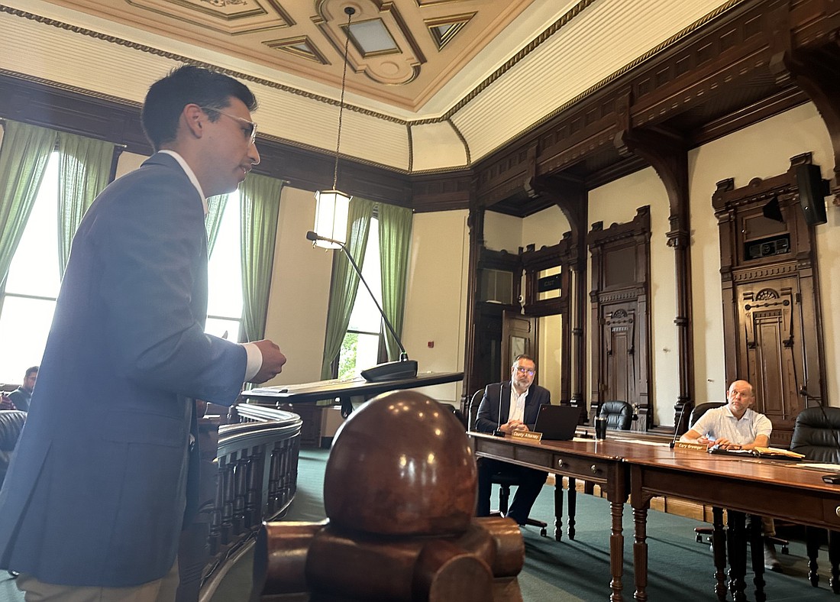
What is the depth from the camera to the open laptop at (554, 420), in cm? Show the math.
Opposite edges: (535, 423), (578, 422)
Real size parallel to the image plane ~ 27.3 cm
Apparent size = sqrt((578 - 535)**2 + (423 - 422)**2) = 43 px
Focal length ~ 550 px
Distance = focal length * real size / apparent size = 550 * 27.3 / 43 = 349.2 cm
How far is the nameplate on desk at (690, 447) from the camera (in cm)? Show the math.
Opposite edges: (674, 445), (707, 448)
Real size parallel to the image plane ~ 20.9 cm
Apparent size = sqrt((707 - 674)**2 + (448 - 445)**2) = 33 px
Distance = focal length * real size / apparent size = 550 * 20.9 / 33 = 348.3 cm
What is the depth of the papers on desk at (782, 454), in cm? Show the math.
Opposite edges: (753, 451), (804, 455)
Real size parallel to the image plane ~ 26.5 cm
Apparent size = sqrt((804 - 753)**2 + (455 - 451)**2) = 51 px
Distance = focal length * real size / apparent size = 550 * 26.5 / 51 = 285.8 cm
